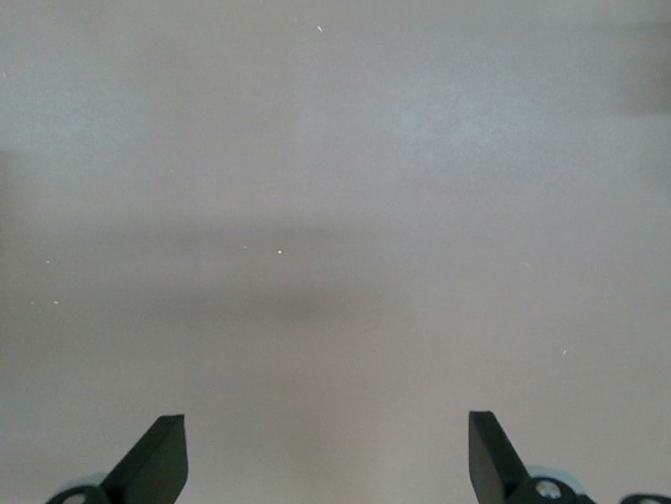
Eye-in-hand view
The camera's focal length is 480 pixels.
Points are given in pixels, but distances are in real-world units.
(1) distance from the point at column 594, row 292 to the point at column 228, row 9?
Solution: 567 millimeters
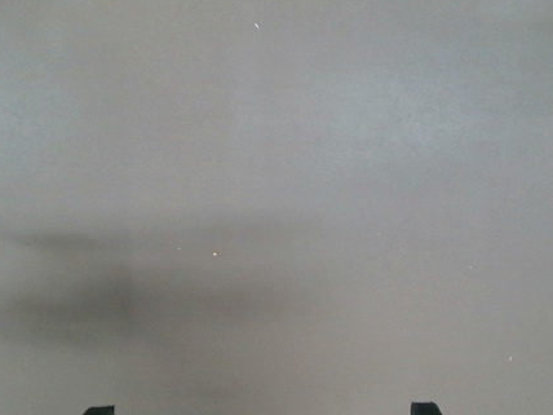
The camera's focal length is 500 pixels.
(2) distance from the point at column 159, row 210 to the point at column 239, row 20?
Solution: 244 millimeters
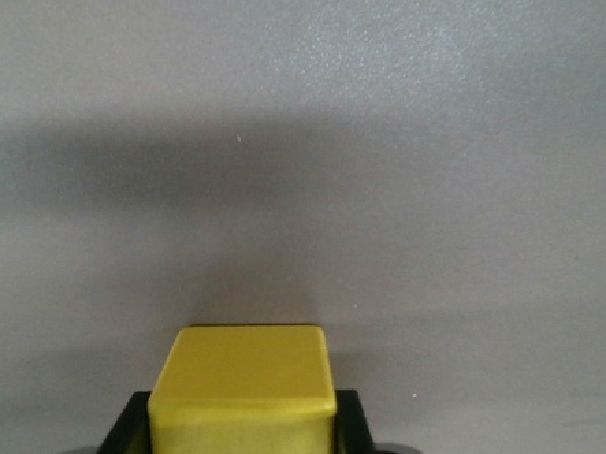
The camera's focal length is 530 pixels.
(3) distance from the point at column 294, row 71 to the point at column 577, row 140?
Solution: 90 millimeters
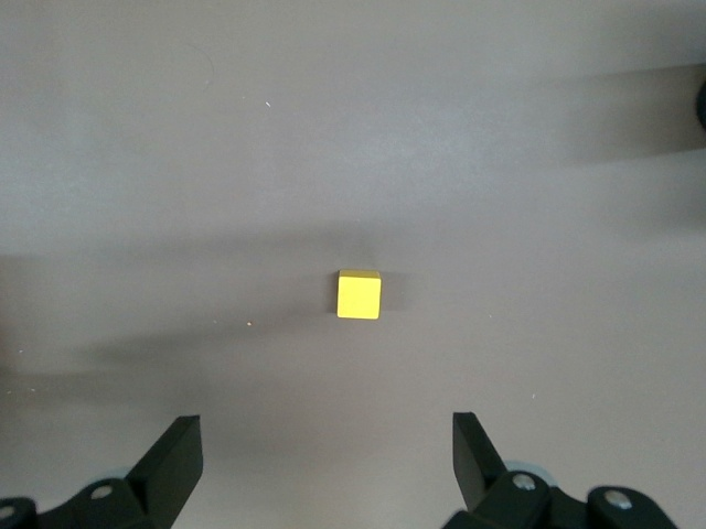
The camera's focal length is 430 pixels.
(4) distance from the point at column 684, row 471 to the point at column 555, row 279?
Solution: 336 millimeters
